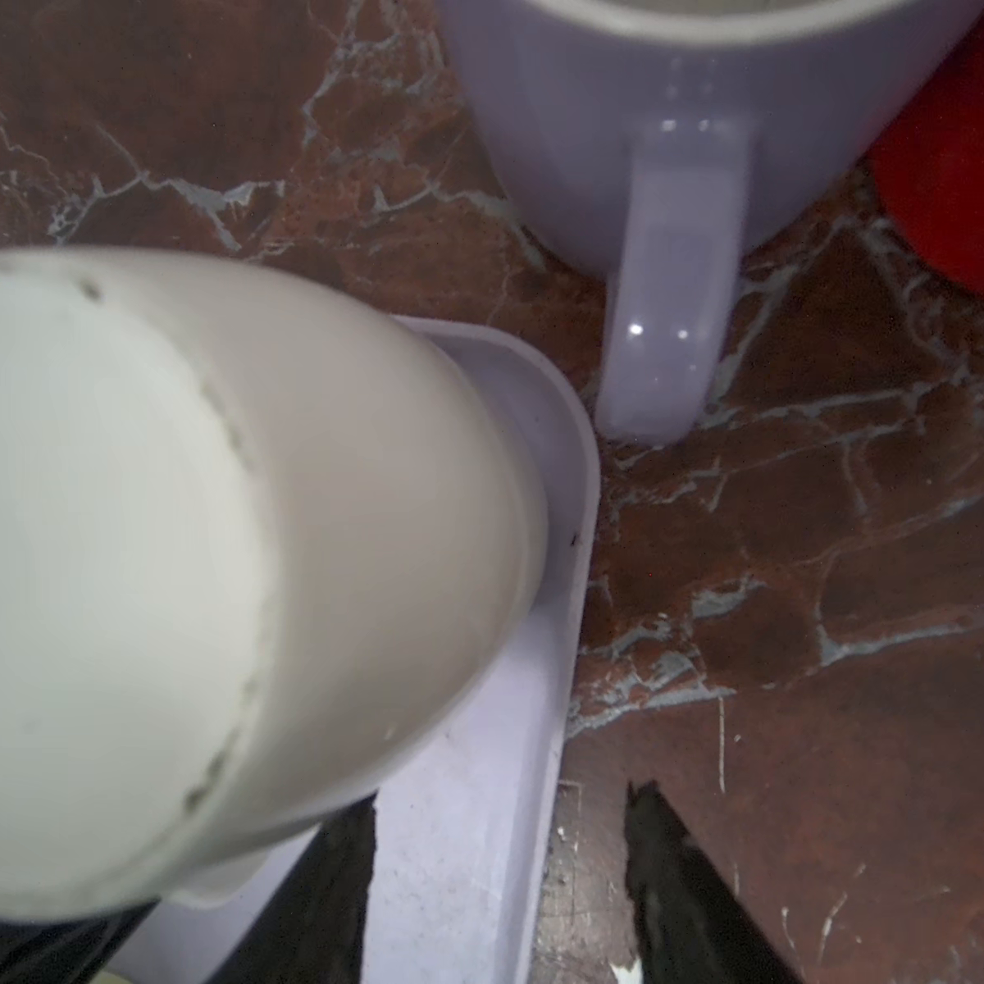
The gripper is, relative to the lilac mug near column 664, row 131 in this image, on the left.
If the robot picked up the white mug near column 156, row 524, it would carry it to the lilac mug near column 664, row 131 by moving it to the right in the frame.
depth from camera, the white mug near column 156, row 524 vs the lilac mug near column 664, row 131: closer
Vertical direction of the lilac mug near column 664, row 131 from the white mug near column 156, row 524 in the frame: up
